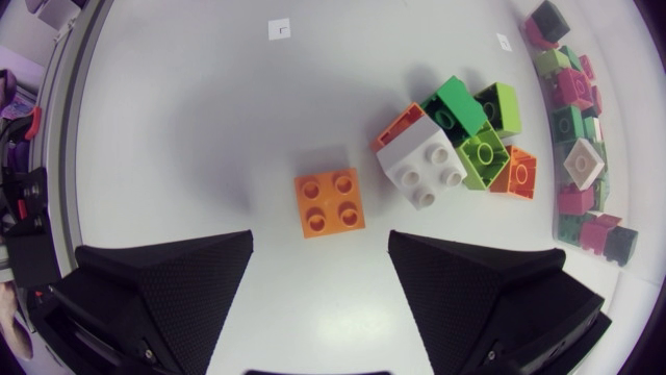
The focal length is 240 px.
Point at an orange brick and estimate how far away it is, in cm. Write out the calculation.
Position in the image: (328, 203)
Opposite edges: (297, 208), (360, 198)
Span in the image = √((360 - 297)² + (208 - 198)²) = 64 px
True span ≈ 3.2 cm
Depth = focal length × true span / span in the image = 240 × 3.2 / 64 = 12.0 cm
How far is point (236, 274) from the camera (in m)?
0.090
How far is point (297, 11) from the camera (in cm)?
14.0
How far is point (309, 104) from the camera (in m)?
0.138
